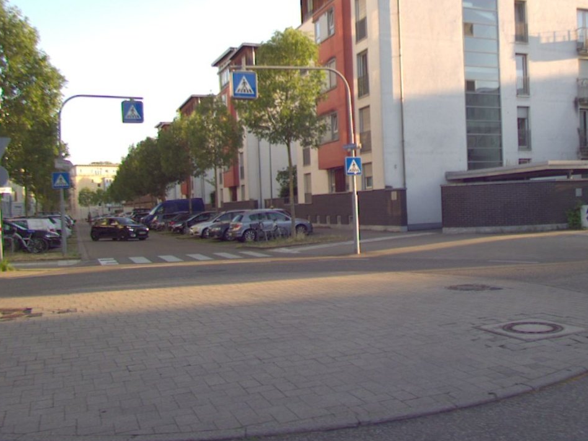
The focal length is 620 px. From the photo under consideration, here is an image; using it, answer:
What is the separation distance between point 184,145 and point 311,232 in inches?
820

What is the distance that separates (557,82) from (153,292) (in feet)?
92.6

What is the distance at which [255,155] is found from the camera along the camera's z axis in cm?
5288

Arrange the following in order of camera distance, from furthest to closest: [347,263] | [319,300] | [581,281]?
[347,263]
[581,281]
[319,300]

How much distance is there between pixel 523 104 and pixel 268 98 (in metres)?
15.1

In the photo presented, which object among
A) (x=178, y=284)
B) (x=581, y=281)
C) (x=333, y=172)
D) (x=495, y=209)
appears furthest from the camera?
(x=333, y=172)

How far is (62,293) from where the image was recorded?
12218mm

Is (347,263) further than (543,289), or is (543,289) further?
(347,263)

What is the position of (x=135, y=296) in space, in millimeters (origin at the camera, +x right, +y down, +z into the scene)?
(-2701, 1281, 11072)

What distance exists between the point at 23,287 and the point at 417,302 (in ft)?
30.5

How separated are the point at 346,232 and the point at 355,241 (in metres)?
6.99

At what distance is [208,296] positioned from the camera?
1058 centimetres

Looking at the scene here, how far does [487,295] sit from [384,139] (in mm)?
20519

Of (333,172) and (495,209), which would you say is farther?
(333,172)

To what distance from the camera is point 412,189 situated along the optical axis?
1163 inches

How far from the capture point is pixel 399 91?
29.3 m

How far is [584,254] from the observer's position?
1678 cm

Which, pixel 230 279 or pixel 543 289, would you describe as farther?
pixel 230 279

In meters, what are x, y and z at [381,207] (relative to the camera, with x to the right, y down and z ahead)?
(4.28, -0.62, 29.60)

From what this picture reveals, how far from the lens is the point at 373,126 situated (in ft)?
97.9

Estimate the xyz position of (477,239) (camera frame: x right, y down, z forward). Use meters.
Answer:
(6.62, 0.66, 21.68)

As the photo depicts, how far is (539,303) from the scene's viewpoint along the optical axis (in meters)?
8.19

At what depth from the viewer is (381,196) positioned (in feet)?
96.9
